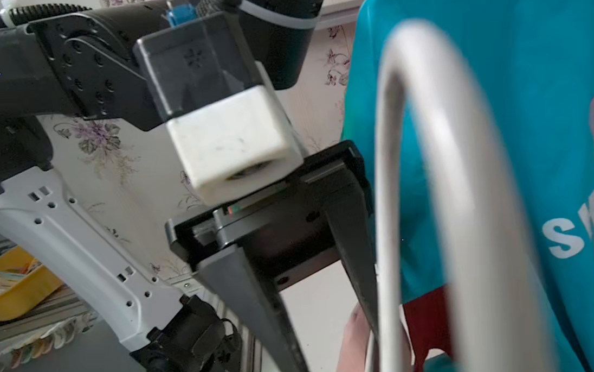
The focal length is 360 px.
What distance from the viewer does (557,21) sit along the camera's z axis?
218mm

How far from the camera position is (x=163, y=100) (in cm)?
11.8

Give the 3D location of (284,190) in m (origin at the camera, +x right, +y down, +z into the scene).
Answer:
(-0.004, 0.002, 0.184)

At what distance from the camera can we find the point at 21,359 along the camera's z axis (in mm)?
743

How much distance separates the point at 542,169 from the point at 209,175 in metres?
0.245

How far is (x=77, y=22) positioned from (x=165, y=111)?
0.172 meters

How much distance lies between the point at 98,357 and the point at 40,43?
55.8 centimetres

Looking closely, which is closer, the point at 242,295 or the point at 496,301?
the point at 496,301

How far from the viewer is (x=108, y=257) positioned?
0.435 m

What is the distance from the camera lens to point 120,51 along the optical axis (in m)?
0.245

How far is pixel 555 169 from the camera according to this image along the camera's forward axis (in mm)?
239

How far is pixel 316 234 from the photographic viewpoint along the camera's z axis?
189mm

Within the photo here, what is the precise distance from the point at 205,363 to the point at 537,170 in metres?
0.431

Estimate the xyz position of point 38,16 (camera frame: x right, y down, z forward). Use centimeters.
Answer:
(-16.0, -10.1, 29.0)

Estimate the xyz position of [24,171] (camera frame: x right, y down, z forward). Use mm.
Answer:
(-245, -11, 416)

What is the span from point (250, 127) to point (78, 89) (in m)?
0.202

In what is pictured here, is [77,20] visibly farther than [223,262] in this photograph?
Yes

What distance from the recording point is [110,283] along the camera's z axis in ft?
1.407

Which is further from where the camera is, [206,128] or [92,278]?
[92,278]

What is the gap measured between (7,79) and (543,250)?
1.338 ft

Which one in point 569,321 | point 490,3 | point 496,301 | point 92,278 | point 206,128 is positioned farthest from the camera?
point 92,278

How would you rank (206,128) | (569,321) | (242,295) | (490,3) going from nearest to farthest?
1. (206,128)
2. (242,295)
3. (490,3)
4. (569,321)

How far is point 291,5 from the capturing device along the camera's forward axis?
7.74 inches
